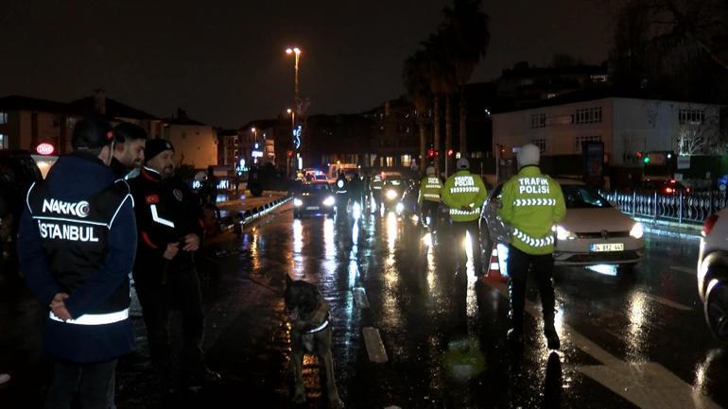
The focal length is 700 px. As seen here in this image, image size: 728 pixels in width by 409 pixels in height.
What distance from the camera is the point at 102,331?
3.52m

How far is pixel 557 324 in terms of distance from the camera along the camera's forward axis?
8062 millimetres

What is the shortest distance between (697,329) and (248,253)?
10.1 meters

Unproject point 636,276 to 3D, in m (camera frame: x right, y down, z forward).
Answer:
(4.52, 1.19, 11.52)

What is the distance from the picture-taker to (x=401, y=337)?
24.7ft

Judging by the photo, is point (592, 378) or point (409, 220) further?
point (409, 220)

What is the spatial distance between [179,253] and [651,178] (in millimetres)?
43080

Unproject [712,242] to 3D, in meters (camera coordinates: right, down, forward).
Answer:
(3.53, 0.38, 7.04)

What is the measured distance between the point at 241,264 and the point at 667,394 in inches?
381

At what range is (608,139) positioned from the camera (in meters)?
53.2

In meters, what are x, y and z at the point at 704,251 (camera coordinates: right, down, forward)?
(3.53, 0.49, 7.20)

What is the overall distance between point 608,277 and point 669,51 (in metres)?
16.7

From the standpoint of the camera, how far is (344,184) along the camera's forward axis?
20.6 meters

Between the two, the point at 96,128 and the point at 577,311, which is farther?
the point at 577,311

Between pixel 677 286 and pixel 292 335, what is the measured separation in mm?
7443

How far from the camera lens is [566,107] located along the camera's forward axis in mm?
57531

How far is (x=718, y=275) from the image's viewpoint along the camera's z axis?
6.86m

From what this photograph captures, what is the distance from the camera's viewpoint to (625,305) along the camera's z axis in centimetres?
909

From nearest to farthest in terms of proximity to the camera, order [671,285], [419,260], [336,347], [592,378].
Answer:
1. [592,378]
2. [336,347]
3. [671,285]
4. [419,260]

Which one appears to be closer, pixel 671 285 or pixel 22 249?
pixel 22 249

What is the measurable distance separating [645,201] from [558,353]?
59.4 feet

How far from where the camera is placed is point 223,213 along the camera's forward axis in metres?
26.1

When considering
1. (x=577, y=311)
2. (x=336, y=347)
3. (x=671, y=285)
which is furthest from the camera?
(x=671, y=285)
